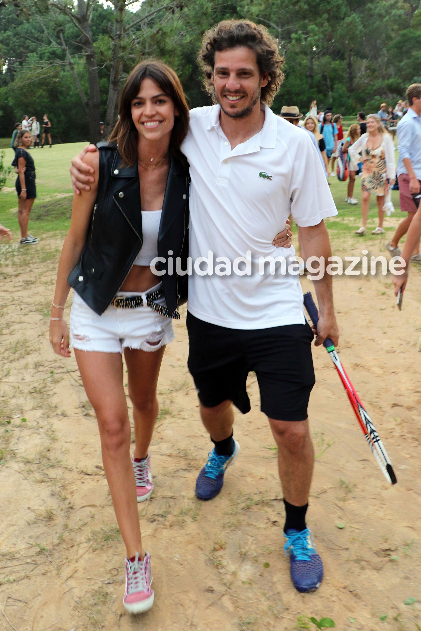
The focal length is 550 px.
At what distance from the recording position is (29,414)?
4.17 metres

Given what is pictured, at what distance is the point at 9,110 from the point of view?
37000mm

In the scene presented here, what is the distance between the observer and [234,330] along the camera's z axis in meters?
2.53

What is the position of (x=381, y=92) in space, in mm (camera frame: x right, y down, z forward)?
(13977, -18244, 45125)

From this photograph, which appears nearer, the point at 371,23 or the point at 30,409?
the point at 30,409

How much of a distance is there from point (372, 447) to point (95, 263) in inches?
61.2

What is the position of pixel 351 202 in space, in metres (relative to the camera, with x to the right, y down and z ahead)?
(3.23, -2.60, 12.66)

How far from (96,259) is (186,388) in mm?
2259

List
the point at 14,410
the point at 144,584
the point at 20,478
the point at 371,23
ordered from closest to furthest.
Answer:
1. the point at 144,584
2. the point at 20,478
3. the point at 14,410
4. the point at 371,23

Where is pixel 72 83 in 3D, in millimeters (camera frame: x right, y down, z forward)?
(-8567, -14405, 34281)

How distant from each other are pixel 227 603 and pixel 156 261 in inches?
62.5

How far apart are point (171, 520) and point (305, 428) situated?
1.08m

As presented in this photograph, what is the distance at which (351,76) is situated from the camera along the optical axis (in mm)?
46188

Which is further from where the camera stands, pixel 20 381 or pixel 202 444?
pixel 20 381

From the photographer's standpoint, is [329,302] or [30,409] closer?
[329,302]

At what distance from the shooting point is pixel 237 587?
2.58m

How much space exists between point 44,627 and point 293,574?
1137 mm

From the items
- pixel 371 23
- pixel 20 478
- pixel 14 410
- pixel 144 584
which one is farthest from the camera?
pixel 371 23

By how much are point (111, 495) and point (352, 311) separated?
4.17 meters

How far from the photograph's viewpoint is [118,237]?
243 cm

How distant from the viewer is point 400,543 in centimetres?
280

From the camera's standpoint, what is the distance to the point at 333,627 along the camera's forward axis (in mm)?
2354

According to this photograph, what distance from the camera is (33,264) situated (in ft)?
28.3
